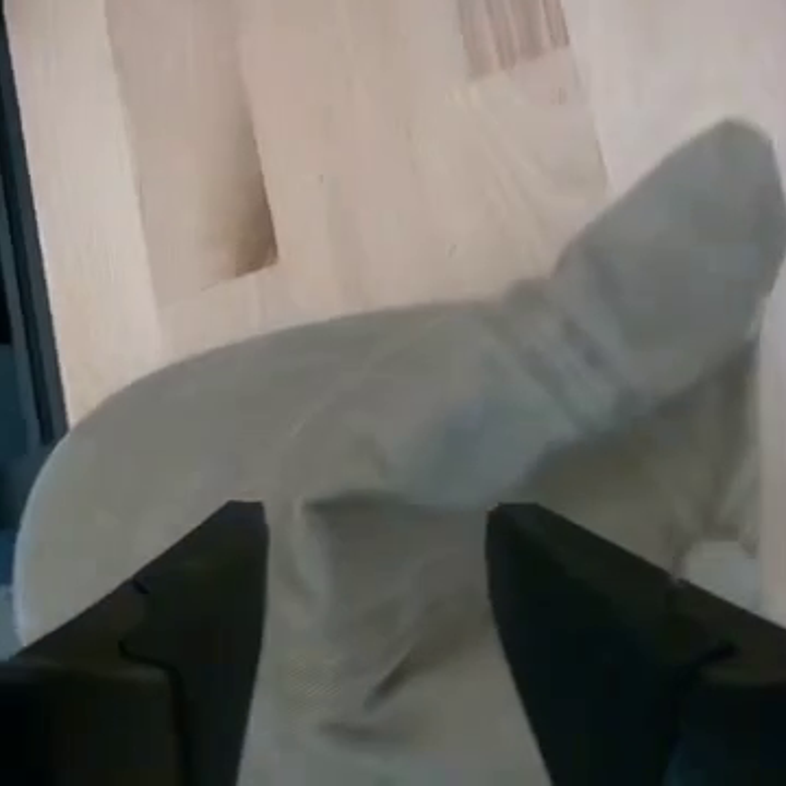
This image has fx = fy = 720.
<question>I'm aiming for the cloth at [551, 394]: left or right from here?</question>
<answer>right</answer>
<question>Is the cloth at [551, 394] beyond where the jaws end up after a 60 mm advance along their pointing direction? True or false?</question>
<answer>False.</answer>
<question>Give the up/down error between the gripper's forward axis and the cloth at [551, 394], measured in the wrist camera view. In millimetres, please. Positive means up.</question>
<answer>8</answer>
